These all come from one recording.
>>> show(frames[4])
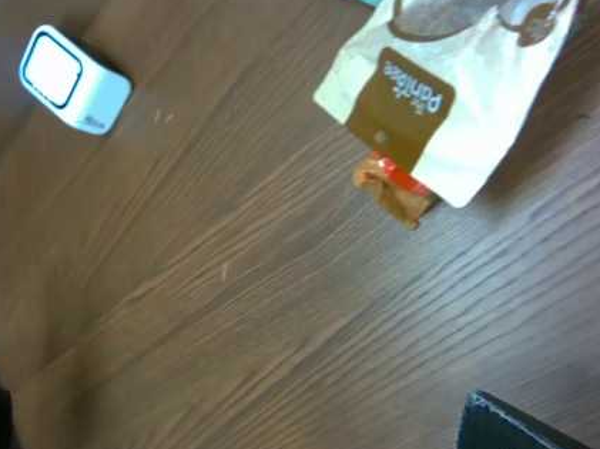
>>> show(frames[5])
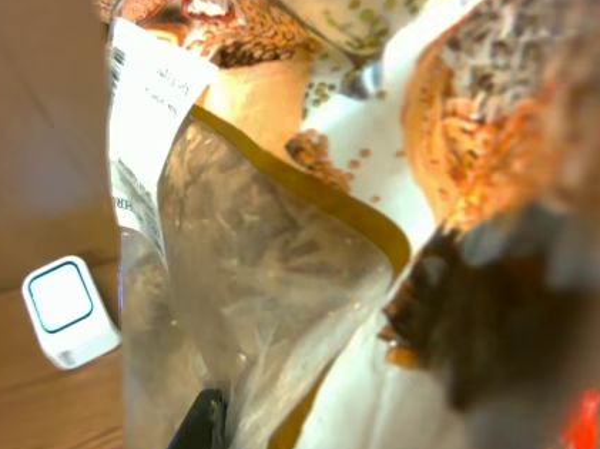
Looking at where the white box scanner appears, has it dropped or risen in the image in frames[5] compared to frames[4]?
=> dropped
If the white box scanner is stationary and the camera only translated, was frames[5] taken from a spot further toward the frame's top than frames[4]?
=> yes
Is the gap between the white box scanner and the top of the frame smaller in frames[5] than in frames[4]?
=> no
